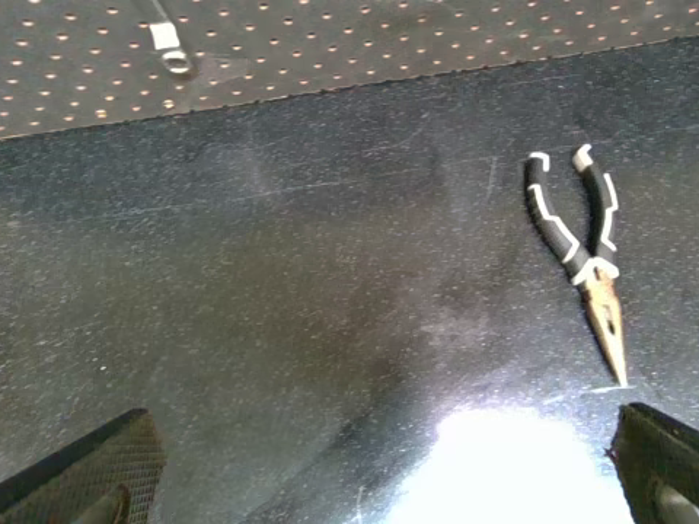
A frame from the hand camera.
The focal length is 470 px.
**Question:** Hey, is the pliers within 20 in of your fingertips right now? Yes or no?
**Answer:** Yes

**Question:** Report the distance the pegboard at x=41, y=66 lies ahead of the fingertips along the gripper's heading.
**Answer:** 10.1 in

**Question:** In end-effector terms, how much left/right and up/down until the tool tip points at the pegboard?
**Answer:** 9.5 in left, then 2.1 in up

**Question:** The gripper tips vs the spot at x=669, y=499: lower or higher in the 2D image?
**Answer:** Higher

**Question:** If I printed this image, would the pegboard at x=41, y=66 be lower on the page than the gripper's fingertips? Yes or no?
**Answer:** No

